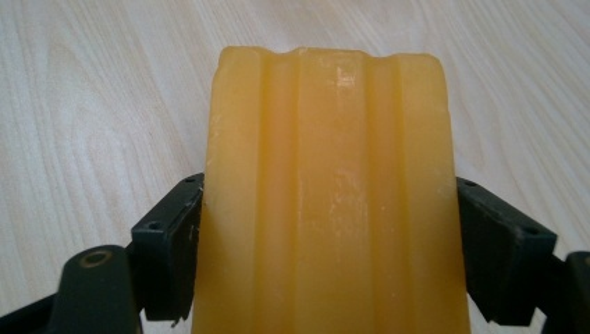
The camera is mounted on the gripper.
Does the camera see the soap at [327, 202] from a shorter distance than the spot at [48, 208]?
yes
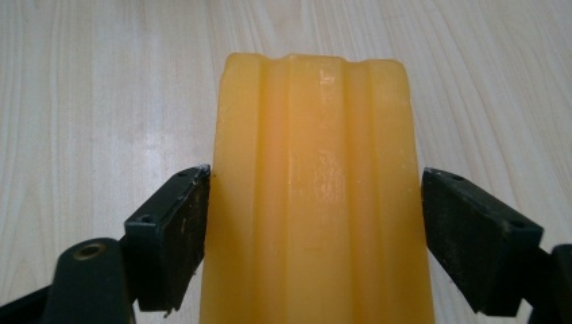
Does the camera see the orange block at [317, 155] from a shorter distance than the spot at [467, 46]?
yes
